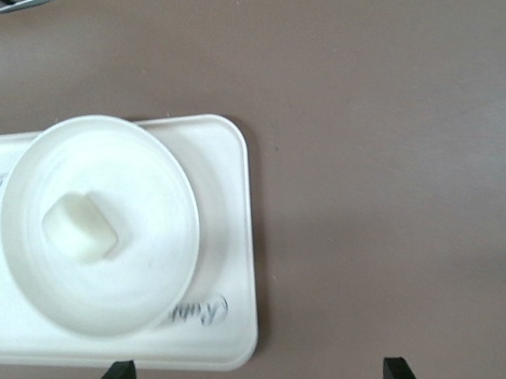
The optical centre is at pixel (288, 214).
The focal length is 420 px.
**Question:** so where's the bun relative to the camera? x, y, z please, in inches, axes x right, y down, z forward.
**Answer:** [-6.9, 0.3, 14.0]

